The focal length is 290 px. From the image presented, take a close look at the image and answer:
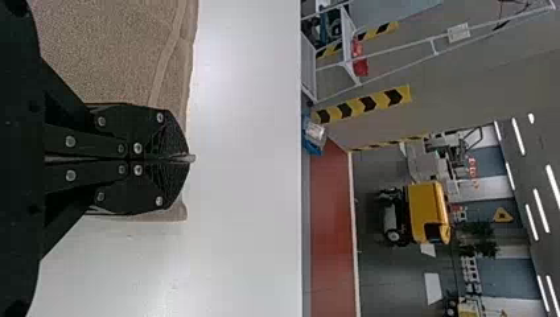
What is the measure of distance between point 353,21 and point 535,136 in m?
7.482

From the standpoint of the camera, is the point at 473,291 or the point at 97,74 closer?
the point at 97,74

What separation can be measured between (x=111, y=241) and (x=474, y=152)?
1492.2cm

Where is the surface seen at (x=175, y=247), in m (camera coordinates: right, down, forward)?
(-0.099, 0.082, 0.259)

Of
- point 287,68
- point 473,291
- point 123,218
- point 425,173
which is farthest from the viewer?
point 473,291

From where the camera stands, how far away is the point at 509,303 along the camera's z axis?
11.441 m

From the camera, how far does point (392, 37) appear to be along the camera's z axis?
7.302 feet

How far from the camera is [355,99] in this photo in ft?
7.225

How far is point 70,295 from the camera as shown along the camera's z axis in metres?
0.189

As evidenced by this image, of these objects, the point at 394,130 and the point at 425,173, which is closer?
the point at 394,130

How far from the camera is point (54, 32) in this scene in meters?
0.207

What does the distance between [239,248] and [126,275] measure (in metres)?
0.130

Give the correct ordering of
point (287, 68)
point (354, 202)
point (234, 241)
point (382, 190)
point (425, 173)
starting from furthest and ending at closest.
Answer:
point (425, 173) > point (382, 190) > point (354, 202) > point (287, 68) > point (234, 241)

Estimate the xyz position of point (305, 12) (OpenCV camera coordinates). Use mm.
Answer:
(205, -1387, 2733)

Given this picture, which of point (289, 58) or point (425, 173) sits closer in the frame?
point (289, 58)

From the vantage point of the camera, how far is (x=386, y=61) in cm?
217.7

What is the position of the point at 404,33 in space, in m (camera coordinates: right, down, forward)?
(0.923, -0.948, 2.184)

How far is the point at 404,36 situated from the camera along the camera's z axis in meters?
2.174

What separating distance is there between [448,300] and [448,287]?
1.845ft

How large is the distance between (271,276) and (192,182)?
16.6 cm

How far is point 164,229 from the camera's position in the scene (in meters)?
0.254

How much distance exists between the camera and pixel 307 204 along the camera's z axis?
2.142 metres

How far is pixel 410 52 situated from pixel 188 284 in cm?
227.6
